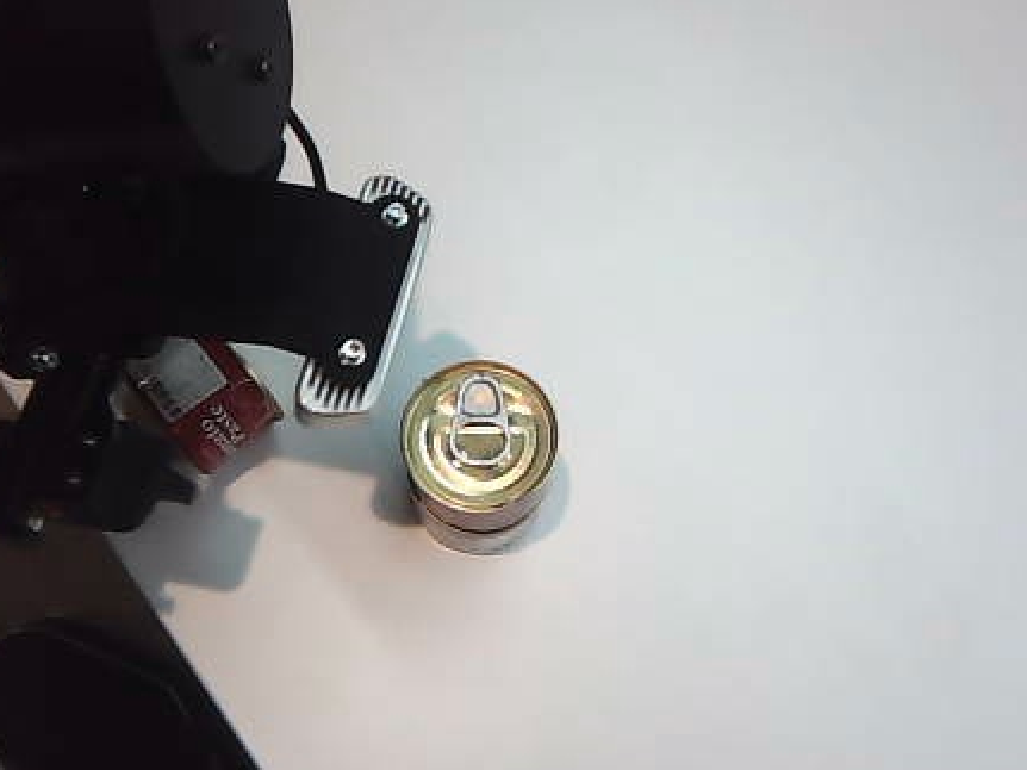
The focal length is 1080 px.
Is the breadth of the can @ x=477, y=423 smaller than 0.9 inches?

no

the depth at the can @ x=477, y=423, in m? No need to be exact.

0.37

